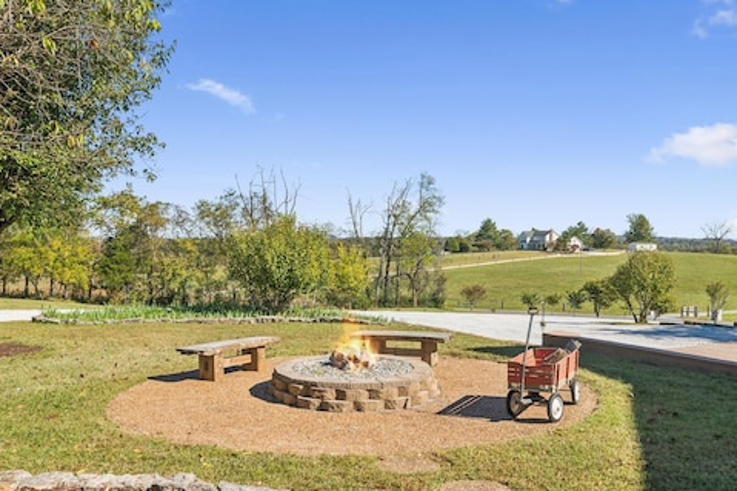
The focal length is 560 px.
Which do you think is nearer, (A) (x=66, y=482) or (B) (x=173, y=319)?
(A) (x=66, y=482)

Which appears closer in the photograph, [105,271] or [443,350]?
[443,350]

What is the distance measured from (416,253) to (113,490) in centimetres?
3537

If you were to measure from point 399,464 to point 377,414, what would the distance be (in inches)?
77.6

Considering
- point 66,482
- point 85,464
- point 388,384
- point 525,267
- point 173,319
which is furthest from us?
point 525,267

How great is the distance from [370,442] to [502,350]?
7892 mm

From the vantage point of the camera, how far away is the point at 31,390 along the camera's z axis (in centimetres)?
890

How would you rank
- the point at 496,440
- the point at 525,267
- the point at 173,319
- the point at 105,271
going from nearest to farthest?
the point at 496,440, the point at 173,319, the point at 105,271, the point at 525,267

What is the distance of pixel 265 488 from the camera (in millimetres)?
4544

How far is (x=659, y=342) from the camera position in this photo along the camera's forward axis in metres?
15.7

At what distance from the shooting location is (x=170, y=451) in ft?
19.6

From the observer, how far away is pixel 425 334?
454 inches

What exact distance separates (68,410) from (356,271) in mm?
19638

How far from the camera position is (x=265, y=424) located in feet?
23.7

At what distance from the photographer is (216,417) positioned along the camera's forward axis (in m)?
7.49

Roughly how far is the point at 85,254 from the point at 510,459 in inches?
1060

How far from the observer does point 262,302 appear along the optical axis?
2217 centimetres

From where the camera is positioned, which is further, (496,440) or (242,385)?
(242,385)

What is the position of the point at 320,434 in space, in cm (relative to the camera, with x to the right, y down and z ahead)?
(-59, 234, 679)

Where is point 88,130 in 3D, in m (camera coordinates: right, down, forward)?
(-4.99, -2.05, 9.97)

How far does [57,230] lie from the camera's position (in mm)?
13759

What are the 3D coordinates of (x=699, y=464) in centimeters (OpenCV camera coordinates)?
(343, 227, 575)

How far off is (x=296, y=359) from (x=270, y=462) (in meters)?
4.11
